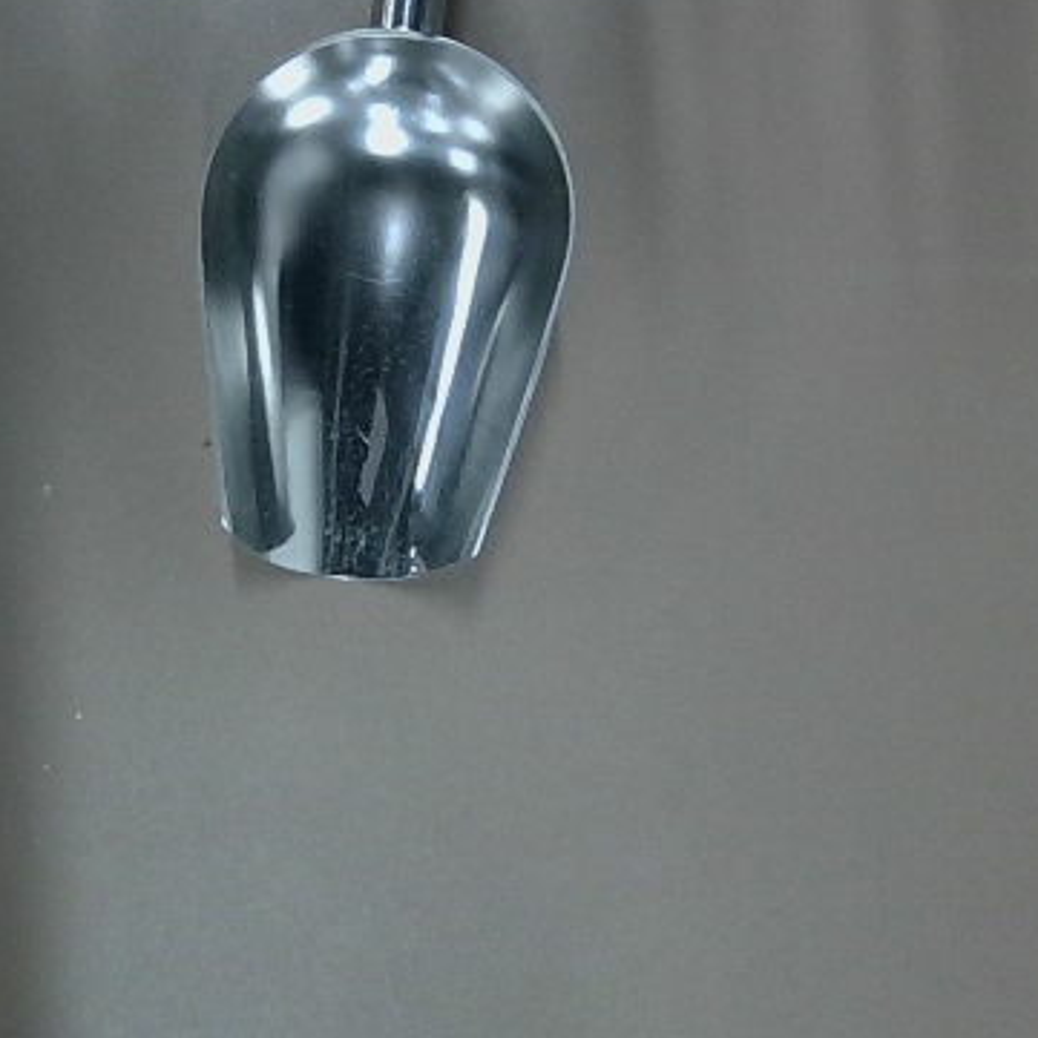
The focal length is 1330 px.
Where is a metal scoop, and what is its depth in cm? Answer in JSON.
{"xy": [389, 182], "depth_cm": 34.0}
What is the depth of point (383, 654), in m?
0.376
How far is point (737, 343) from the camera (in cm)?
38.7
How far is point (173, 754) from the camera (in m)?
0.370
